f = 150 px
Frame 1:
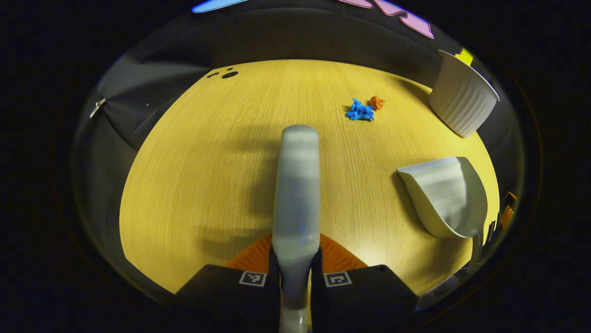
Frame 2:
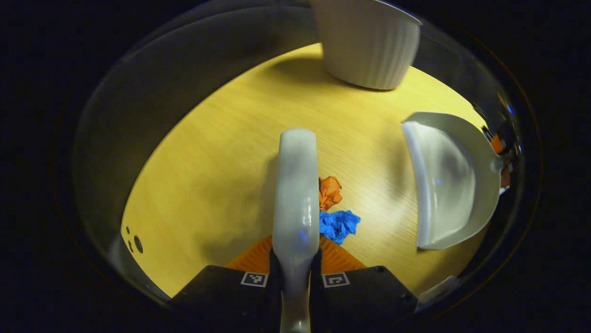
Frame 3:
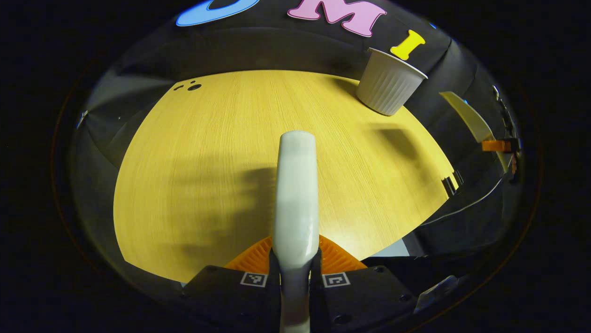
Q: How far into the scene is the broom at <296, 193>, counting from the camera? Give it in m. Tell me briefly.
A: It's roughly 0.117 m from the lens.
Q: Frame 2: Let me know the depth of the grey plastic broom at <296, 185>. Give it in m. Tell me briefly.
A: The depth is 0.120 m.
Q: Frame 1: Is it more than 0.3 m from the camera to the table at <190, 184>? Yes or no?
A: no
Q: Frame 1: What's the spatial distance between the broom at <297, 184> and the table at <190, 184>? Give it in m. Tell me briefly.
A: 0.172 m
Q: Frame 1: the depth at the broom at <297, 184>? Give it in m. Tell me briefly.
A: The depth is 0.118 m.
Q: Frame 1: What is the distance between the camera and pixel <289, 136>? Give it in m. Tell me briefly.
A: It's roughly 0.139 m from the lens.
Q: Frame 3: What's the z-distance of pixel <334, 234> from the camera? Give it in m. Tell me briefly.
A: Around 0.205 m.
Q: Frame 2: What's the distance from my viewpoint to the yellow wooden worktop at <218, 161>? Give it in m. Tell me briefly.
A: Close to 0.196 m.
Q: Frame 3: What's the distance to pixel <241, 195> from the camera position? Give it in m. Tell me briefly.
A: Roughly 0.215 m from the viewpoint.
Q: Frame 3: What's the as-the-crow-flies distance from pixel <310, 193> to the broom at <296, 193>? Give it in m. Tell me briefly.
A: Close to 0.012 m.
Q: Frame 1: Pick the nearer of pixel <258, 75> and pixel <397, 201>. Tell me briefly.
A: The nearer one is pixel <397, 201>.
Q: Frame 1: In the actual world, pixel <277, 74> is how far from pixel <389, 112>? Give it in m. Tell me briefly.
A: About 0.295 m.
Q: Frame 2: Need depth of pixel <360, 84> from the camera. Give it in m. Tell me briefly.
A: Its depth is about 0.235 m.
